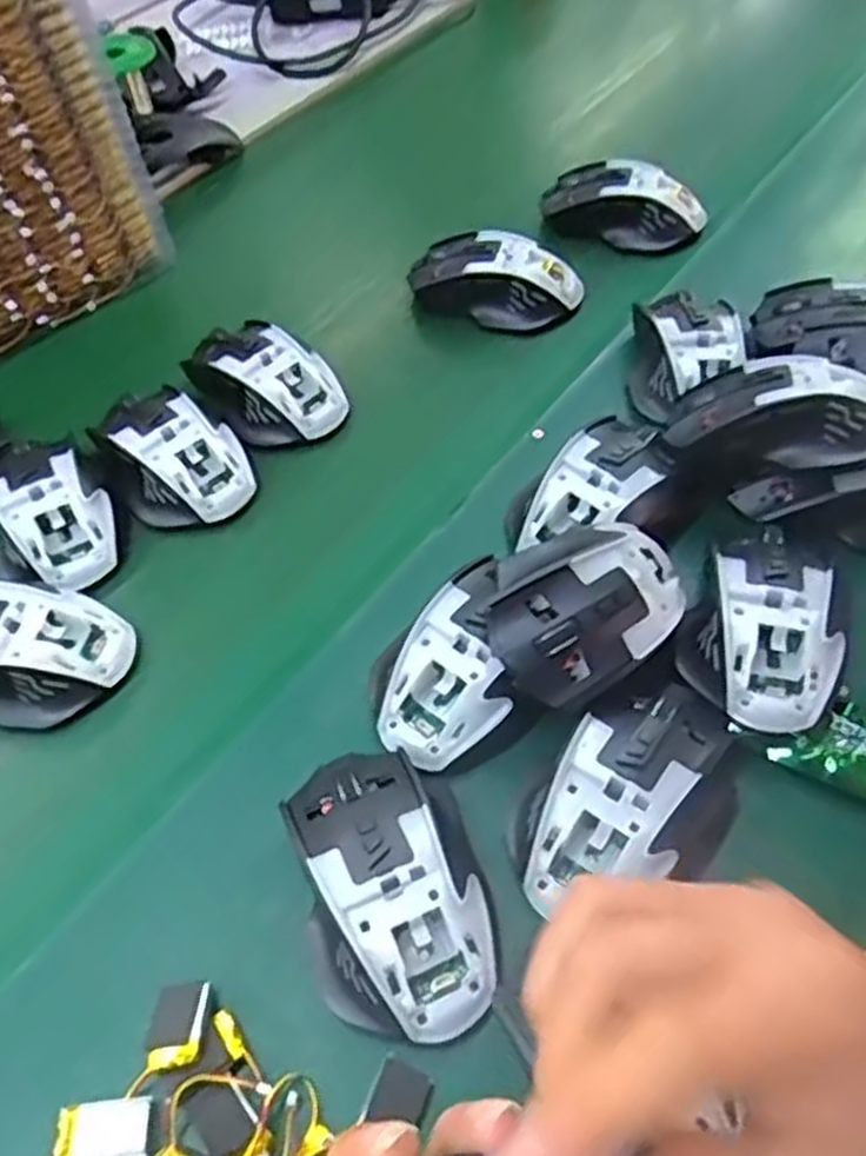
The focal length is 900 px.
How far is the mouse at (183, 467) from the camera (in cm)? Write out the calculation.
Edges: (143, 396), (212, 526)
Actual size ≈ 8.7 cm
Apparent size = √((212 - 143)² + (526 - 396)²) = 147 px
Depth = focal length × actual size / apparent size = 900 × 8.7 / 147 = 53.3 cm
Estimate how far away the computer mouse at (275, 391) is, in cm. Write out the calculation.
Edges: (218, 328), (320, 441)
Actual size ≈ 9.6 cm
Apparent size = √((320 - 218)² + (441 - 328)²) = 152 px
Depth = focal length × actual size / apparent size = 900 × 9.6 / 152 = 56.8 cm
